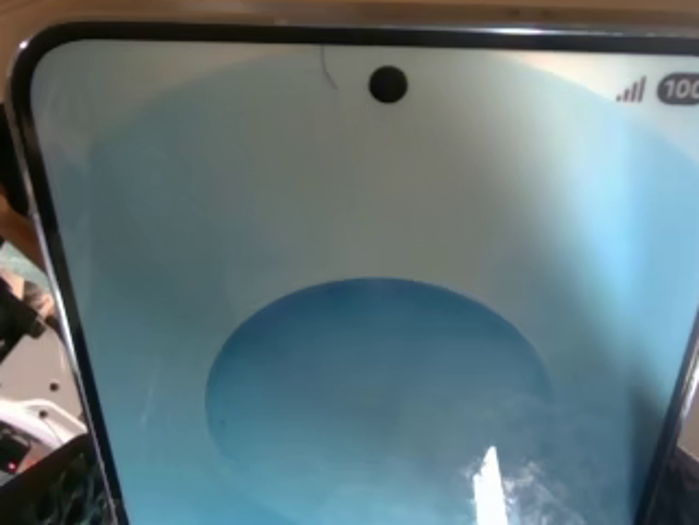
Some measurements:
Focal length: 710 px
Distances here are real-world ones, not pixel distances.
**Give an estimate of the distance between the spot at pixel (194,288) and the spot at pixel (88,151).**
1.7 centimetres

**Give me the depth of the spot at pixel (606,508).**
8.5 centimetres

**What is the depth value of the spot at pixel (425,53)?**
6.0 centimetres

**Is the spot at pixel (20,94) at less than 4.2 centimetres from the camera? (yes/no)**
no

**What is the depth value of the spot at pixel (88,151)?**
6.6 centimetres

